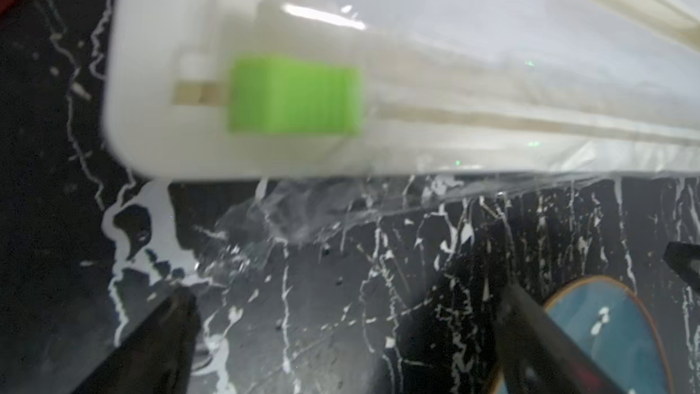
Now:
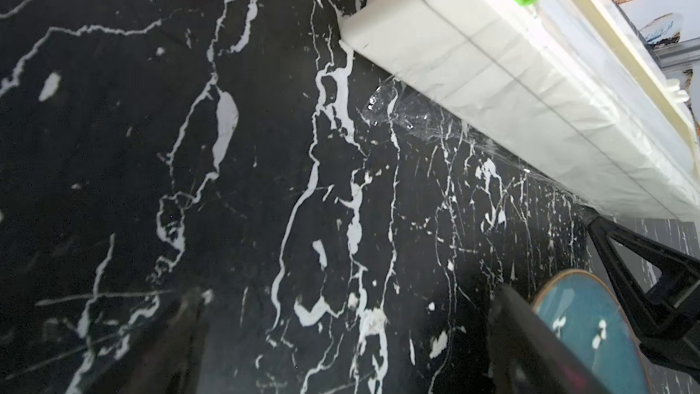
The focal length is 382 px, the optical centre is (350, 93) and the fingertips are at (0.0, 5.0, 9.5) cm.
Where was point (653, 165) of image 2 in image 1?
[669, 169]
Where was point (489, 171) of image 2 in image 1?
[443, 185]
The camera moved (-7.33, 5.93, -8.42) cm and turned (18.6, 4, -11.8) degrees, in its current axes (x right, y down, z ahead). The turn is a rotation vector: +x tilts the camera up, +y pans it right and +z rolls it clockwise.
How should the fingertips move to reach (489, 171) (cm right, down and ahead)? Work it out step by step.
In image 1: (443, 185)
Lens distortion: small
Without the rotation = (443, 185) rotated by (-18.6, -4, 11.8) degrees = (390, 348)
Shift in y = 348 - 171 = 177 px
Pixels from centre = 348 - 93 = 255 px
Depth = (focal length * move down - pixels from centre * move ahead) / shift = (382 * 5.93 - 255 * (-8.42)) / 177 = (2265.26 - (-2147.1)) / 177 = 4412.36 / 177 = 24.9 cm
Right of the camera ≈ 9.1 cm
Down from the camera ≈ 4.8 cm
From the fingertips = (right, down, depth) - fingertips = (9.1, 4.8, 24.9) - (0.0, 5.0, 9.5) = (9.1, -0.2, 15.4) cm
Would the fingertips close on that exact spot? no
